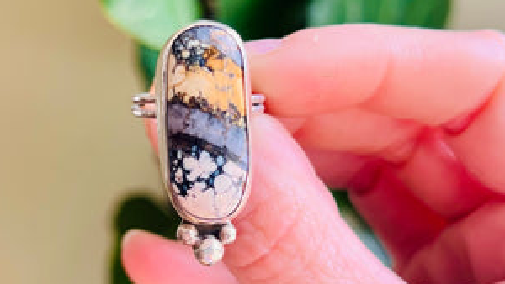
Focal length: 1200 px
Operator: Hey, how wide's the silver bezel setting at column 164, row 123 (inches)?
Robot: About 0.5 inches
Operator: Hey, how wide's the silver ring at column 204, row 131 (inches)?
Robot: About 0.7 inches
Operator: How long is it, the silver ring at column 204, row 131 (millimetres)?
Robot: About 36 millimetres
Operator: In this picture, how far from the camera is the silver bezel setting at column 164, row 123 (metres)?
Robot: About 0.178 metres
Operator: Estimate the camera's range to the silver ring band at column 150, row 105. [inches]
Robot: About 7.3 inches
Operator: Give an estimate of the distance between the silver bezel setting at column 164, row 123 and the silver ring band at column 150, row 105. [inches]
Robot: About 0.3 inches
